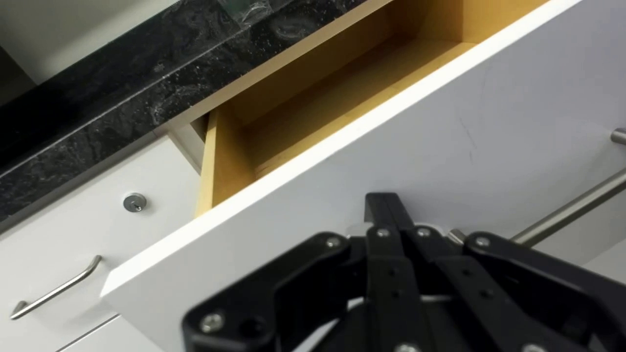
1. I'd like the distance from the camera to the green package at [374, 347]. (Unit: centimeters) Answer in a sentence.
I'd need a view that shows the green package, and this one doesn't.
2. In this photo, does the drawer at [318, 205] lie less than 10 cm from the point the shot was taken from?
no
